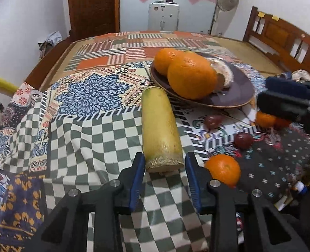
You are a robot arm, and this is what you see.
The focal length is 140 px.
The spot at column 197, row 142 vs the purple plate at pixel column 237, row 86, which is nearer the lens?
Should be the spot at column 197, row 142.
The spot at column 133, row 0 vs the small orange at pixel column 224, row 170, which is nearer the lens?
Should be the small orange at pixel column 224, row 170.
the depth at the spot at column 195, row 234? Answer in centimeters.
About 9.9 centimeters.
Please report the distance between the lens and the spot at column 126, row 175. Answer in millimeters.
Maybe 89 millimeters.
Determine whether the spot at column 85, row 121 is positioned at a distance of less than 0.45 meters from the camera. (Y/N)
Y
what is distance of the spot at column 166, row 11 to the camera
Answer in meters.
1.275 meters from the camera.
